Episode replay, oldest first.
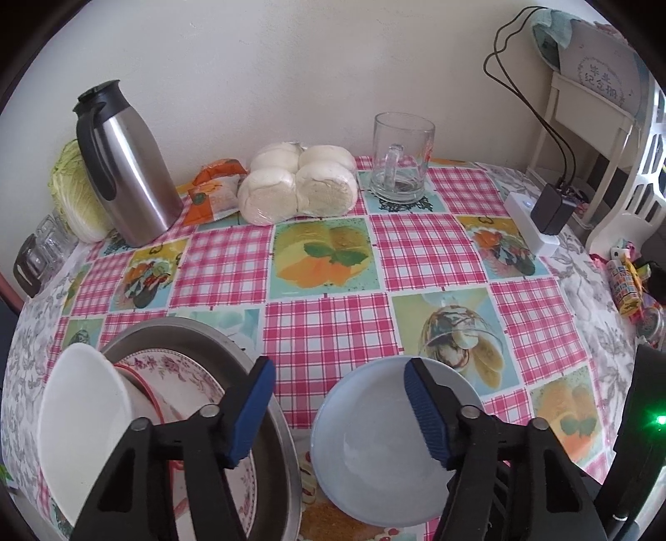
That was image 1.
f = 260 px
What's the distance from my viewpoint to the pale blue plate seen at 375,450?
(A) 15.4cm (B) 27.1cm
(A) 15.4cm
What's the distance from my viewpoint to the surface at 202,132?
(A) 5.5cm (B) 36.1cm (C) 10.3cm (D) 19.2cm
(B) 36.1cm
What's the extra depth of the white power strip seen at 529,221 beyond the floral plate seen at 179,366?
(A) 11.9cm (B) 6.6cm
(A) 11.9cm
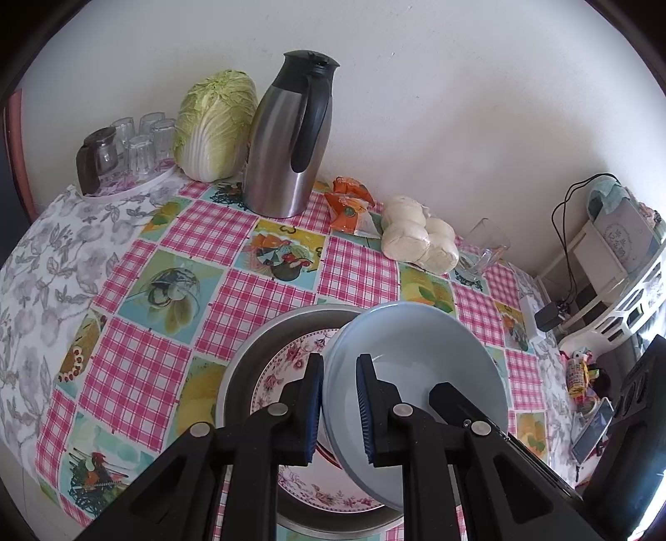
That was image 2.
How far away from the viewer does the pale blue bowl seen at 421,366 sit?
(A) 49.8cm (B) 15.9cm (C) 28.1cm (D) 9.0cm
(B) 15.9cm
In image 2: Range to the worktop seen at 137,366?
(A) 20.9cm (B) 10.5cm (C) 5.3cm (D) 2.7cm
(A) 20.9cm
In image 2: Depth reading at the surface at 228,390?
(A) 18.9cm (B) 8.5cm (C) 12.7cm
(A) 18.9cm
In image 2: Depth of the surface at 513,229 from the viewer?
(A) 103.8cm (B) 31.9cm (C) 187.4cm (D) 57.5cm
(D) 57.5cm
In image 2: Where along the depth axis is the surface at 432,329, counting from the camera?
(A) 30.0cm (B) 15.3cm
(B) 15.3cm
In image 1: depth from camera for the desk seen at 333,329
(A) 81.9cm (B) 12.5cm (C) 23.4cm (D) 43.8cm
(C) 23.4cm
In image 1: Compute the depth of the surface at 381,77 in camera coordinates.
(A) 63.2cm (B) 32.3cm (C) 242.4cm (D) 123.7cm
(B) 32.3cm
